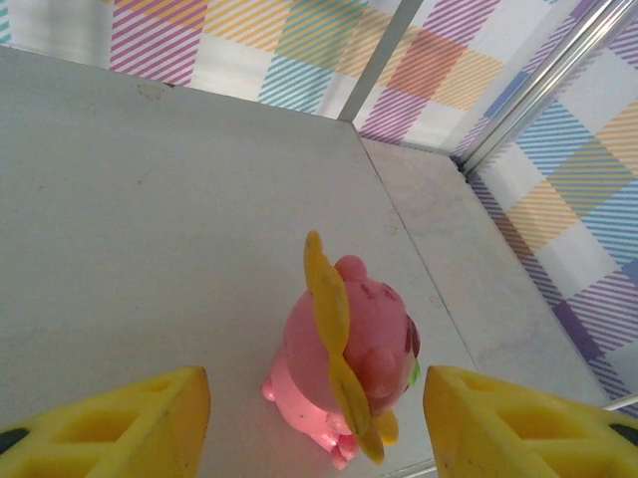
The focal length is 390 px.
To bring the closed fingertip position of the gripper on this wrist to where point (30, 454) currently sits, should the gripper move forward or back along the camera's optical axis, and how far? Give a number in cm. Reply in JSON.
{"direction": "back", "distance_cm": 3.6}

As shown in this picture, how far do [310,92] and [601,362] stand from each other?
0.556m

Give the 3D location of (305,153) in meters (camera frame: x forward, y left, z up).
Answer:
(0.215, 0.004, 0.048)

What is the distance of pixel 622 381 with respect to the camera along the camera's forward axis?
524mm

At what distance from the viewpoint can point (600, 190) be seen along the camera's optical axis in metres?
0.560

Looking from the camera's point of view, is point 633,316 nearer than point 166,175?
No

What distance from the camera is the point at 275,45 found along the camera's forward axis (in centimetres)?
46.8

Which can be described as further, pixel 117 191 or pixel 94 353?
pixel 117 191

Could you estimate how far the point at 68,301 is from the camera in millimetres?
116

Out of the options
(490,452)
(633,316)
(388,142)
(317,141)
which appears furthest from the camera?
(388,142)

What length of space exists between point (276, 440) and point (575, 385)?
0.476 meters

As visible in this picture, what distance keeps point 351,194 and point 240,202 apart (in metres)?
0.065

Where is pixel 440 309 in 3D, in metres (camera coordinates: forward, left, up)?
(0.184, -0.060, -0.032)

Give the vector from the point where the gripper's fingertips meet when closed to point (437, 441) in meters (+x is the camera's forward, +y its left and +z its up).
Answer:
(-0.007, -0.026, -0.009)

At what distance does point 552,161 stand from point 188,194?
639mm

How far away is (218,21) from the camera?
428 mm

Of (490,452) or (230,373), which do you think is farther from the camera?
(230,373)

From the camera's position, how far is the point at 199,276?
0.140m

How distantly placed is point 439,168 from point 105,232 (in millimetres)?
601

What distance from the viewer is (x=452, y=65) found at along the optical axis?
0.565 metres

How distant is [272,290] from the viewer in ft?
0.491

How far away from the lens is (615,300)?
21.13 inches

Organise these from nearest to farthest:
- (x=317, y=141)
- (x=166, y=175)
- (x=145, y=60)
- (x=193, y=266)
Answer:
(x=193, y=266)
(x=166, y=175)
(x=317, y=141)
(x=145, y=60)

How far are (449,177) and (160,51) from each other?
462 mm

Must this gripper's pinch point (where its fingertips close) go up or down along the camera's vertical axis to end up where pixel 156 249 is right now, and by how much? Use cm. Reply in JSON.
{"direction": "up", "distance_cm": 3.2}

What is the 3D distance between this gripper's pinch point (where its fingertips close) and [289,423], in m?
0.034

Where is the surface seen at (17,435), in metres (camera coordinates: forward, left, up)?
(0.062, 0.047, -0.031)
